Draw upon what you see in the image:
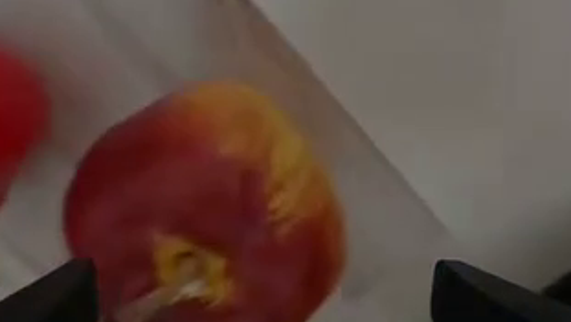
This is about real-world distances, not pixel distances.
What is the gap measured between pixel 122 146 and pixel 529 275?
0.15 meters

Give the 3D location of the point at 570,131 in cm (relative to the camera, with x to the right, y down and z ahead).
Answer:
(9.0, -0.9, 20.4)

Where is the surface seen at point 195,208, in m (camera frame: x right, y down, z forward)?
(-0.021, 0.011, 0.134)

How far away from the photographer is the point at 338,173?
8.34 inches

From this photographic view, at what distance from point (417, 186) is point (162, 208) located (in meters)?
0.11

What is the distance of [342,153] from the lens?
0.689 feet

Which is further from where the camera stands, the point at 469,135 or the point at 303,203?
the point at 469,135

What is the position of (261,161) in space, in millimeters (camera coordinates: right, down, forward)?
(-6, 0, 138)

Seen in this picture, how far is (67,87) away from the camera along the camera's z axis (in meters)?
0.21

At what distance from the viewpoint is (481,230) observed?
0.21 metres

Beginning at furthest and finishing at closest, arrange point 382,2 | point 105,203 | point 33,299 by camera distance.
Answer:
point 382,2 > point 105,203 > point 33,299

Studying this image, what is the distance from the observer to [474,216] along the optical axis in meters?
0.21

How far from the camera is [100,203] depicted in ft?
0.45

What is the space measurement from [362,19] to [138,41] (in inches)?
2.98

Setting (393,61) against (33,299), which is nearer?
(33,299)

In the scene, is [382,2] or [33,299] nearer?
[33,299]

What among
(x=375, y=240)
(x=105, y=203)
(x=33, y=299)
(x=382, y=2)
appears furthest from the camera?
(x=375, y=240)

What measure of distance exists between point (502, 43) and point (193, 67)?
0.327 ft

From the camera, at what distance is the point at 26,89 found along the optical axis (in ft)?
0.57

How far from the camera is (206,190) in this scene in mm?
133

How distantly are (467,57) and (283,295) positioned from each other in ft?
0.34

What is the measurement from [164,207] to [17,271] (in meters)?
0.13

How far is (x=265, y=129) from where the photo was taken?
143 millimetres
